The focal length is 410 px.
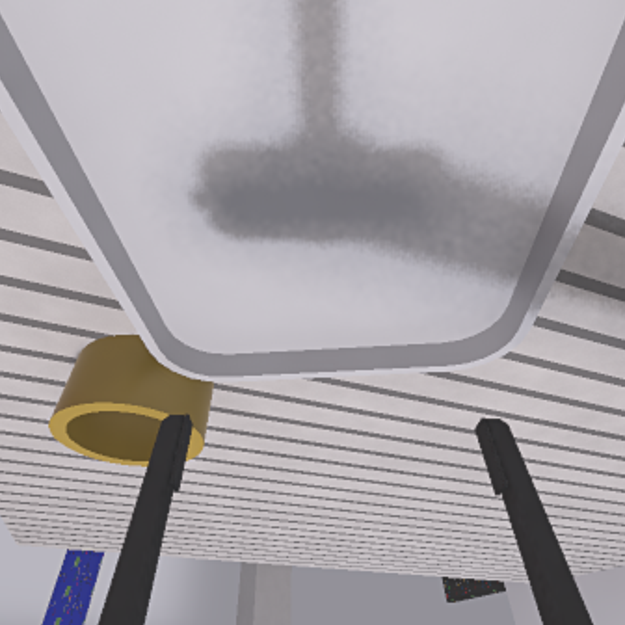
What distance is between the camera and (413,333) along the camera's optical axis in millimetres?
262

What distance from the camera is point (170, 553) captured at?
0.74m

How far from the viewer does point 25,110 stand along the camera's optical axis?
5.35 inches

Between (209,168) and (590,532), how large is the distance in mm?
774

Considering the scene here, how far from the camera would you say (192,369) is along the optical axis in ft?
0.86

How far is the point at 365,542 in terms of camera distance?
689mm

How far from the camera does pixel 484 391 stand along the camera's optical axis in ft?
1.07

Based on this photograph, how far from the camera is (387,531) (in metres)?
0.64

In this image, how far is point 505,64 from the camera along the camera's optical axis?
0.14 meters

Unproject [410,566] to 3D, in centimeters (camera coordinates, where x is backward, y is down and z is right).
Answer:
(-83.9, 48.9, 18.9)

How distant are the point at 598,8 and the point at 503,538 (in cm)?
73.6

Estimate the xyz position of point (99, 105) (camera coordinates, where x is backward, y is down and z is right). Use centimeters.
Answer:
(-14.9, -7.9, -8.1)
